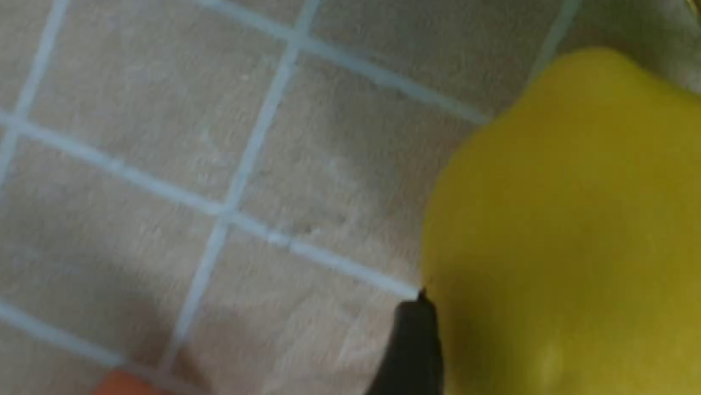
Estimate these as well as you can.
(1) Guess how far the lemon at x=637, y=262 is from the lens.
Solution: Measured from the camera, the lemon at x=637, y=262 is 10.7 cm away.
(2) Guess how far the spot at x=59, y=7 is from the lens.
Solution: Measured from the camera, the spot at x=59, y=7 is 16.6 cm away.
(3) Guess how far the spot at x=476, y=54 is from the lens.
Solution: Measured from the camera, the spot at x=476, y=54 is 16.4 cm away.
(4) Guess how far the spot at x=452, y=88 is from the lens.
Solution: Measured from the camera, the spot at x=452, y=88 is 16.5 cm away.
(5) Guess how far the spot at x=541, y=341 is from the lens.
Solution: Measured from the camera, the spot at x=541, y=341 is 10.8 cm away.
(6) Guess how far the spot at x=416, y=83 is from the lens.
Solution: Measured from the camera, the spot at x=416, y=83 is 16.5 cm away.
